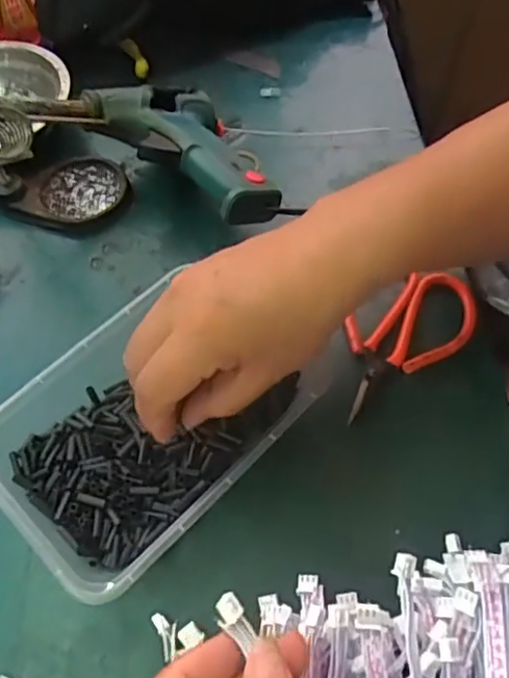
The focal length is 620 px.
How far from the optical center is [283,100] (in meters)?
0.48

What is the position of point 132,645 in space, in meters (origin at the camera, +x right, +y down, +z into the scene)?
(-0.056, 0.140, 0.285)

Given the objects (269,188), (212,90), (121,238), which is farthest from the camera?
(212,90)

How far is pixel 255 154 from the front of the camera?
0.45 meters

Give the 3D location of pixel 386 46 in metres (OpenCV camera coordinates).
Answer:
(0.111, -0.247, 0.517)

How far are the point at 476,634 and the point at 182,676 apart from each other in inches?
4.80

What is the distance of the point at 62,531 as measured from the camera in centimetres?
29.9

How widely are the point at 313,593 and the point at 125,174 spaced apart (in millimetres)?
310

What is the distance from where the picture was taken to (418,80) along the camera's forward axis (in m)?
0.84

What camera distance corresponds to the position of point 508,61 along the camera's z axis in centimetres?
79.9

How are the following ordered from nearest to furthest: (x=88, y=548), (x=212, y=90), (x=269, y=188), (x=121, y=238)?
(x=88, y=548), (x=269, y=188), (x=121, y=238), (x=212, y=90)

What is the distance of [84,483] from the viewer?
31.0 centimetres

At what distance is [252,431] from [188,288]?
102mm

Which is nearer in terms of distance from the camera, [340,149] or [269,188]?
[269,188]

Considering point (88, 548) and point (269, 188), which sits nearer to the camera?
point (88, 548)

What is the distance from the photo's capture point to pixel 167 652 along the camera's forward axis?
28.2cm

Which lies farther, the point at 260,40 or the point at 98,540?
the point at 260,40

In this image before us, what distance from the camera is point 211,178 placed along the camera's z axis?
1.257ft

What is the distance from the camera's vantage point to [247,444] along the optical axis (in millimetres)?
332

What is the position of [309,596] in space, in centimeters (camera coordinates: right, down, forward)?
(2.4, 11.5, 28.2)

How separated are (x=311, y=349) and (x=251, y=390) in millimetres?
34

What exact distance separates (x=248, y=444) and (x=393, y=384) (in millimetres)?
91

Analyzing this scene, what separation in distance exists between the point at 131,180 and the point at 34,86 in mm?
121
